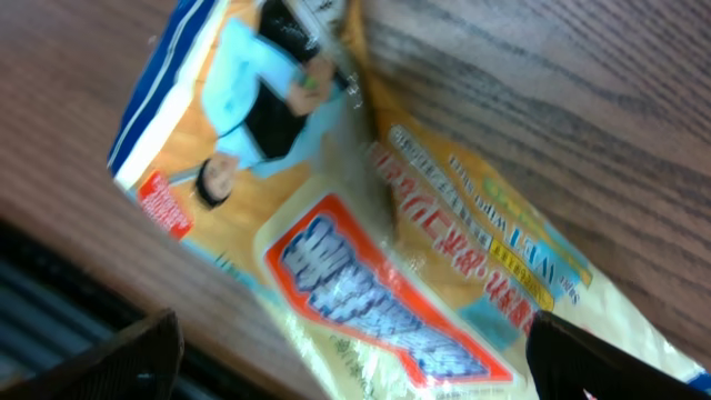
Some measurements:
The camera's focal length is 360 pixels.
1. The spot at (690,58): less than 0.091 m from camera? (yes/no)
No.
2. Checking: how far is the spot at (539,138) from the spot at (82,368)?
0.147 m.
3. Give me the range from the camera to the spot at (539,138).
0.133 m.
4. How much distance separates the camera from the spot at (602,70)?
0.123 m.
